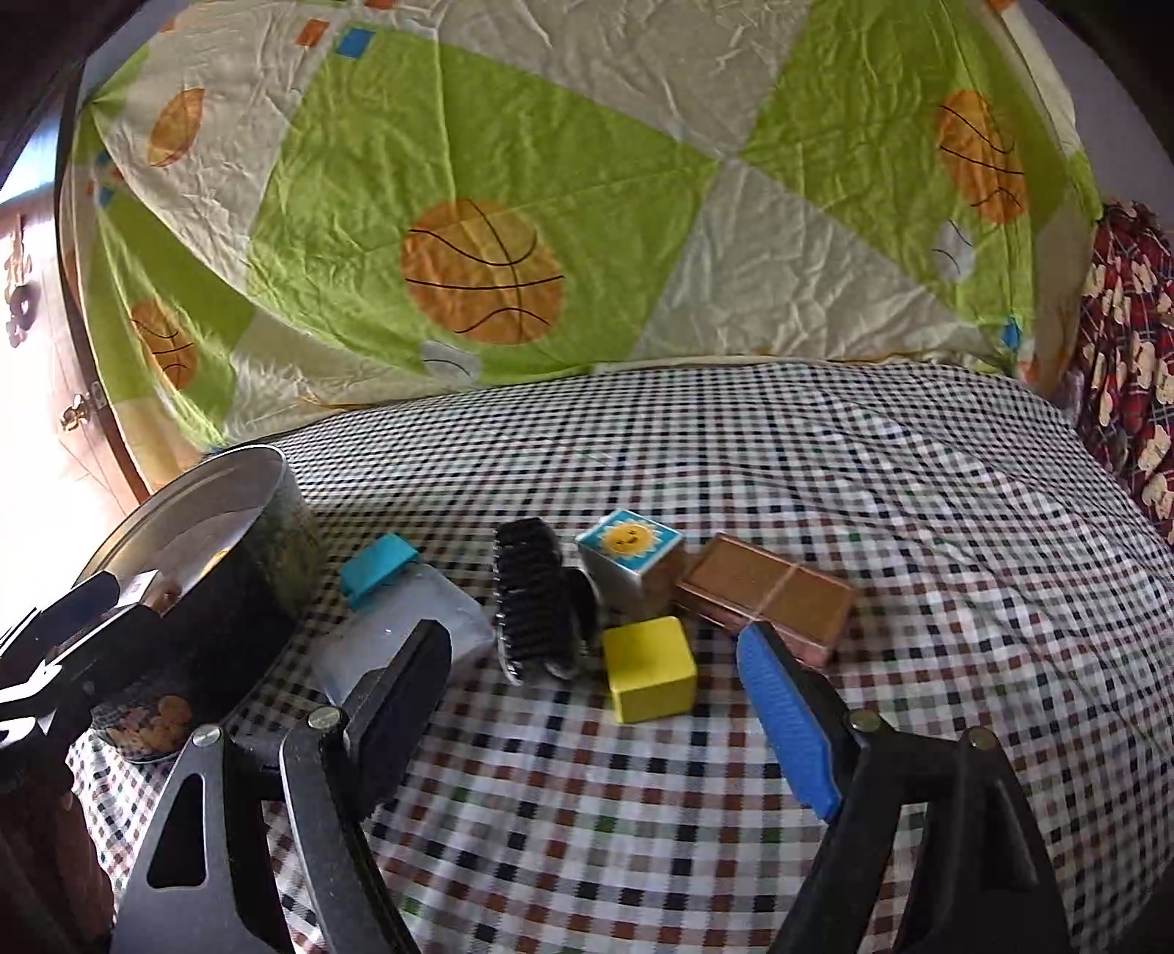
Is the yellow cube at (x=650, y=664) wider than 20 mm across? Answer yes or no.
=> Yes
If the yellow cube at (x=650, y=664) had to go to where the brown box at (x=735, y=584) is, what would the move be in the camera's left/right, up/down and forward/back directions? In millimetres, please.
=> Right: 40 mm; up: 22 mm; forward: 32 mm
